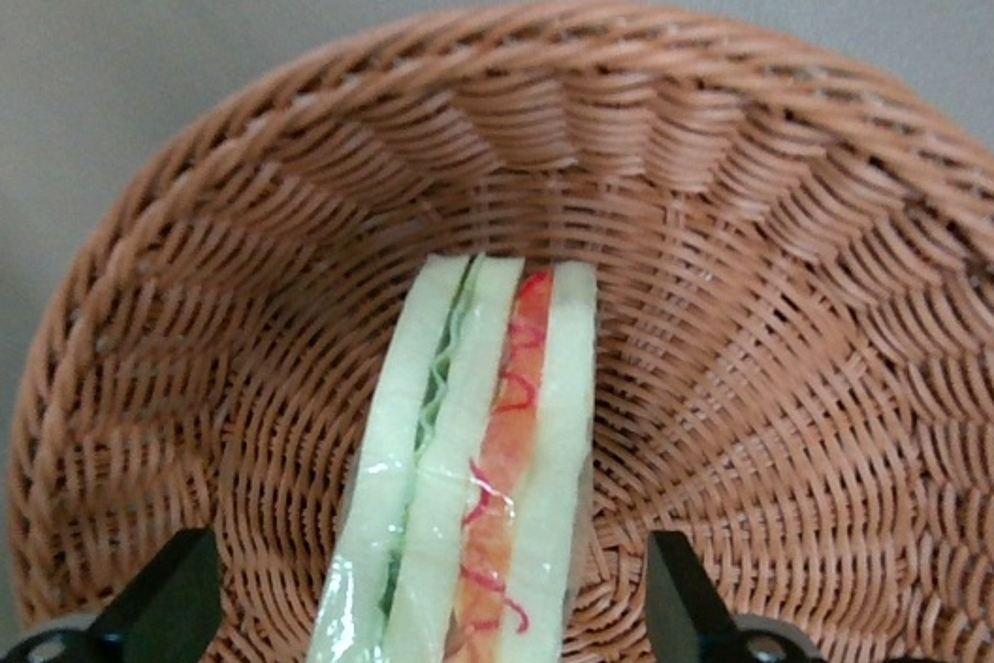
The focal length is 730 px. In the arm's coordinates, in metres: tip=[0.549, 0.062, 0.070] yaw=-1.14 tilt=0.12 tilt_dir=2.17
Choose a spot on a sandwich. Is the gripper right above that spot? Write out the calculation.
Sandwich: at (467, 505)
Where the gripper would land: (438, 541)
Error right in the picture ≈ 0.008 m
Error up in the picture ≈ 0.012 m
Picture right, in the arm's axes = (cos(yaw), sin(yaw)) = (cos(-1.14), sin(-1.14)) = (0.418, -0.909)
Picture up, in the arm's axes = (-sin(yaw), cos(yaw)) = (0.909, 0.418)
Move = error right × picture right + error up × picture up = 0.008 × (0.418, -0.909) + 0.012 × (0.909, 0.418) = (0.014, -0.002) m
New position = tip + move = (0.549, 0.062) + (0.014, -0.002) = (0.563, 0.060) m
Length of the move = √(0.014² + (-0.002)²) = 0.014 m
Lined up (within 0.02 m)? 0.014 < 0.02, so yes
